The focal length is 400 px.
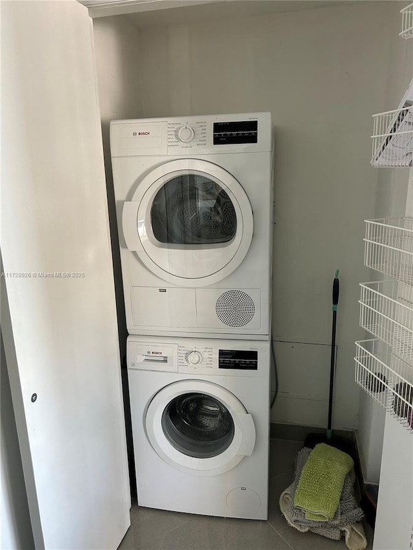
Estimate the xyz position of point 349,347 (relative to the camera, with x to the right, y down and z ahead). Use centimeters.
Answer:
(81, 41, 226)

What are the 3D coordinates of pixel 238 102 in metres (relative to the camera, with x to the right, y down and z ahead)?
(0.17, -0.92, 2.13)

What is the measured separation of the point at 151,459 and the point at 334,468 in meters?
0.89

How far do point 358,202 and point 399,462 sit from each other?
50.8 inches

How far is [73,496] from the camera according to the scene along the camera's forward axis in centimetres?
141

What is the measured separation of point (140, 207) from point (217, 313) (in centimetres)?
57

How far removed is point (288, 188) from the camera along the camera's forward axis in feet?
7.07

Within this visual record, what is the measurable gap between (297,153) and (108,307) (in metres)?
1.26

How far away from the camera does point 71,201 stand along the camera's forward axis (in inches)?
54.3

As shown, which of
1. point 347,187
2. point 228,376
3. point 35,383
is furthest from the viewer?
point 347,187

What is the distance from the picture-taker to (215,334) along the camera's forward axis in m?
1.81

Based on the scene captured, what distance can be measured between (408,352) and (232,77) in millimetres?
1630

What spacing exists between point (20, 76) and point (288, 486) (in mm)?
2130

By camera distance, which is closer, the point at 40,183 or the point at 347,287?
the point at 40,183

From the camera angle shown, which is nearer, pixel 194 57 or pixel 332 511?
pixel 332 511

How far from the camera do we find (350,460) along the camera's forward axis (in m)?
2.04

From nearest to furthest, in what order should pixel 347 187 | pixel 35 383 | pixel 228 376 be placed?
pixel 35 383, pixel 228 376, pixel 347 187

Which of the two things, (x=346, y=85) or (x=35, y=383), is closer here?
(x=35, y=383)

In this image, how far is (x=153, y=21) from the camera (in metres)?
2.07

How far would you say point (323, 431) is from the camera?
2.41 meters

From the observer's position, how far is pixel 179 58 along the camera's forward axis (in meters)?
2.15

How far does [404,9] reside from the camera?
3.37 feet

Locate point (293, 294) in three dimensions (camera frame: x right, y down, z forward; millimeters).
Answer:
(494, 110, 2275)
